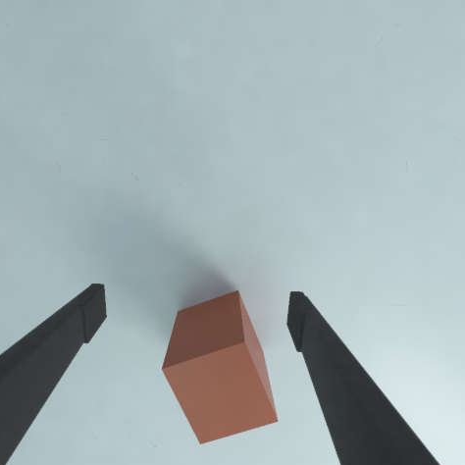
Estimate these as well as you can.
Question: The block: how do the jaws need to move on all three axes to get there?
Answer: Right: 0.5 in / down: 1.4 in / back: 0.2 in.

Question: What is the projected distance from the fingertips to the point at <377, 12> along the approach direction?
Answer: 2.3 in.

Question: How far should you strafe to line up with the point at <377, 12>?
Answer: Right: 3.9 in.

